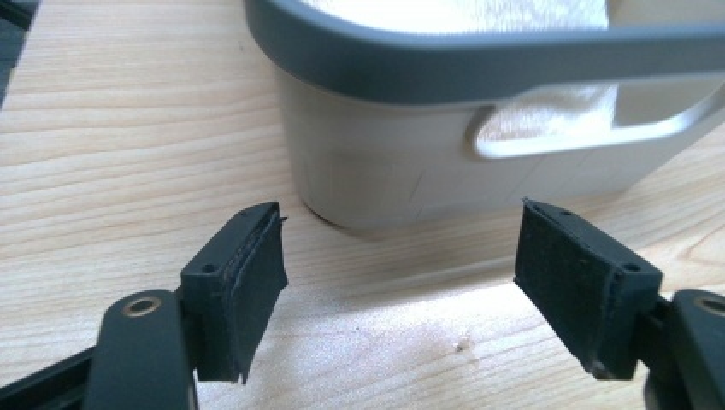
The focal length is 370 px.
Which of these is closer to the viewer: the spot at (216,226) or the basket at (385,171)? the basket at (385,171)
I need to know which of the spot at (243,361) and the spot at (513,154) is farther from the camera. the spot at (513,154)
How far does the spot at (426,178) sit from the basket at (385,171) (millimetres)? around 16 mm
Does the spot at (426,178) appear closer to the camera than the spot at (9,199) in this picture? yes
Depth of the spot at (94,193) from the viewer (millimetres)? around 148 mm
